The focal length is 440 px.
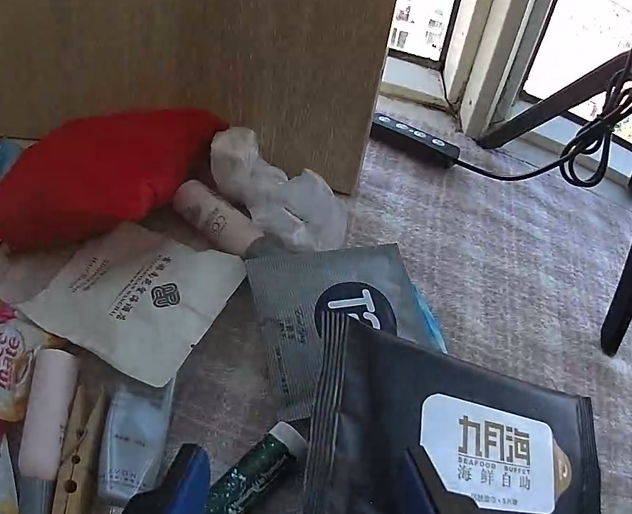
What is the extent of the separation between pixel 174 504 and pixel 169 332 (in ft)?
0.314

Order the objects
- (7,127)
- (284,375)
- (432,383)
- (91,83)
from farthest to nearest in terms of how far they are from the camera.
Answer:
1. (7,127)
2. (91,83)
3. (284,375)
4. (432,383)

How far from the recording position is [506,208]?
269 mm

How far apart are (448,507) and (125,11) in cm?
27.6

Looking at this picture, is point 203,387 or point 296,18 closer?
point 203,387

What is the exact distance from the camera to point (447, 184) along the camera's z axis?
10.87 inches

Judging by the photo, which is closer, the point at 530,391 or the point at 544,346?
the point at 530,391

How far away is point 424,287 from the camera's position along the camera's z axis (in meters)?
0.219

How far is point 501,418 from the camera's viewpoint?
0.152 meters

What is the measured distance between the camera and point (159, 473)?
0.146 meters

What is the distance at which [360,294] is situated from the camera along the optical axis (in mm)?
196

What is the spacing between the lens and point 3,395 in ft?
0.494

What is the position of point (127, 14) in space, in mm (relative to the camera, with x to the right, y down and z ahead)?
(-105, -148, 213)

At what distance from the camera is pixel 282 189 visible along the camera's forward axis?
0.217 m

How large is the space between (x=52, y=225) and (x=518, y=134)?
298mm

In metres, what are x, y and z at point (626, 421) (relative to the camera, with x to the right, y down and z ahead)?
(0.168, 0.078, 0.179)

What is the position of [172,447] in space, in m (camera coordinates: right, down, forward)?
(-0.057, 0.074, 0.155)

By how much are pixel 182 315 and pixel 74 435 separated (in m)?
0.068

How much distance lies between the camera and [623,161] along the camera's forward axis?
0.315 m

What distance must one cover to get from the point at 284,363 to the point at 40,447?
4.15 inches

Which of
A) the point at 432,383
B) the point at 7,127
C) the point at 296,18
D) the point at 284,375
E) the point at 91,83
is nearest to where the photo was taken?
the point at 432,383

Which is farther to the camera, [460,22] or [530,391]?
[460,22]

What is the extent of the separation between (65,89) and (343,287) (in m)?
0.231
